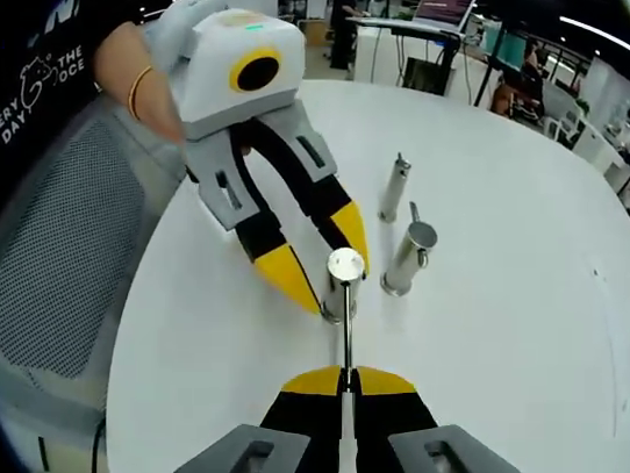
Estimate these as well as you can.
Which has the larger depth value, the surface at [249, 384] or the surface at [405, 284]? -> surface at [405, 284]
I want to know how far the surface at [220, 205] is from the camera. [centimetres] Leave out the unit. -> 12.7
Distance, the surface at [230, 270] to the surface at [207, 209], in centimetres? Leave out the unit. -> 8.2
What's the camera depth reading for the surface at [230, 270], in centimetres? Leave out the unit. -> 19.6
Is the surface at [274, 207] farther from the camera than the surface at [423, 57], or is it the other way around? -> surface at [423, 57]
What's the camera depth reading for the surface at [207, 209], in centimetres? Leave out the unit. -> 23.9
